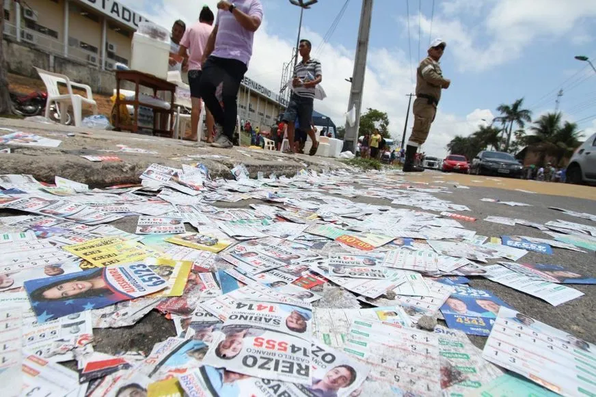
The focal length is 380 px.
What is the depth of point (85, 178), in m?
2.56
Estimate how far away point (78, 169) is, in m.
2.55
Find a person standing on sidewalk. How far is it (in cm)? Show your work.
Position in the image: (194, 67)
Edges: (197, 139), (201, 9)
Size in the image = √((201 - 197)² + (139 - 9)²) = 130 px
True size ≈ 158.1 cm
Depth = focal length × true size / size in the image = 380 × 158.1 / 130 = 462.1 cm
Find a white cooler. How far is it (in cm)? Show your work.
Position in the image: (150, 55)
Edges: (133, 35), (167, 78)
Size in the image = √((167 - 133)² + (78 - 35)²) = 55 px
True size ≈ 69.4 cm
Depth = focal length × true size / size in the image = 380 × 69.4 / 55 = 479.5 cm
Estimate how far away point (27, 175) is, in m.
2.40
